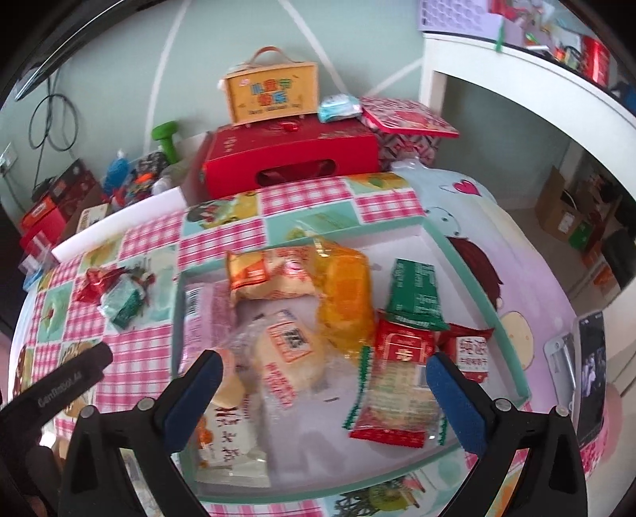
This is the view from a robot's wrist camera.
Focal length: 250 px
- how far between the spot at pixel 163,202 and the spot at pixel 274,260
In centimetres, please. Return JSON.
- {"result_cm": 28.9}
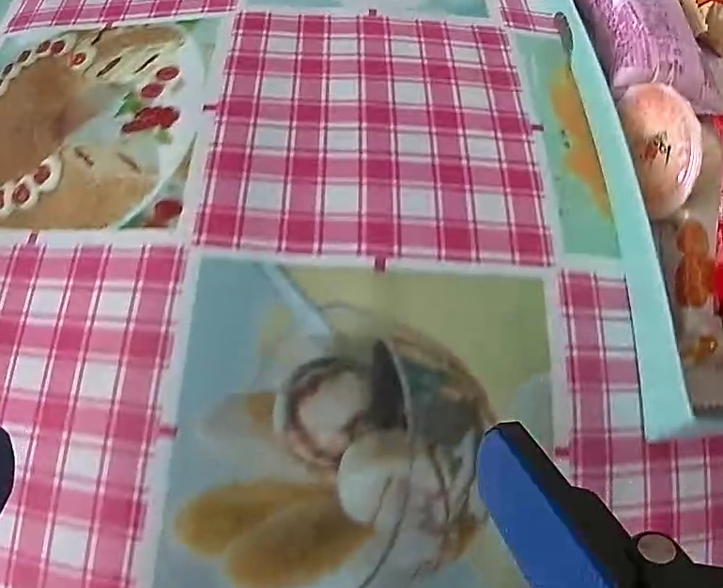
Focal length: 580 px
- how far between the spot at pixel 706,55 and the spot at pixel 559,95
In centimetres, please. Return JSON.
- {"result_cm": 9.9}
